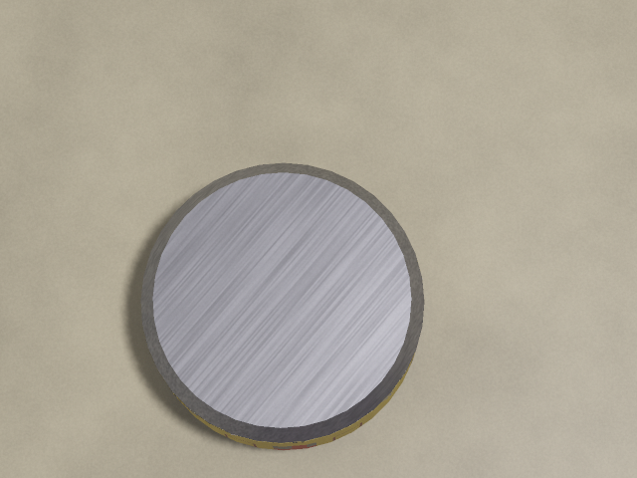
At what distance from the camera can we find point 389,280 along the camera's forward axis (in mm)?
521

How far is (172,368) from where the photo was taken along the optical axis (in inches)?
20.33

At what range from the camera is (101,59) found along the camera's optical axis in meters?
0.57

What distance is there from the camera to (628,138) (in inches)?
22.24

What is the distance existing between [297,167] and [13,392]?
0.379 feet

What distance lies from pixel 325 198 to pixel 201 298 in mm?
48

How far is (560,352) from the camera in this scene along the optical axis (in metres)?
0.55

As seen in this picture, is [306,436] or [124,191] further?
[124,191]

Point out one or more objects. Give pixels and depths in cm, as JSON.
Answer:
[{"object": "can", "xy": [283, 306], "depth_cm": 52.0}]

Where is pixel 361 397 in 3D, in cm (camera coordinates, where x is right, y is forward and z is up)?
(1.3, 51.4, -4.7)

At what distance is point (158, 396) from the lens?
550mm

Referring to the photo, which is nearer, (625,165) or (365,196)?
(365,196)

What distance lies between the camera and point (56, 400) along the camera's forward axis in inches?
21.65

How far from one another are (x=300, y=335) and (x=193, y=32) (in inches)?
4.60

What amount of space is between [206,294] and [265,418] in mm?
41

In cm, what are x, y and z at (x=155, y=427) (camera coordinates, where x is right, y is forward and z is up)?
(-5.1, 54.8, -5.9)

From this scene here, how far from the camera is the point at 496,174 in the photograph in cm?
56.3

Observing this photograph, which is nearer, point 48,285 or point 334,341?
point 334,341
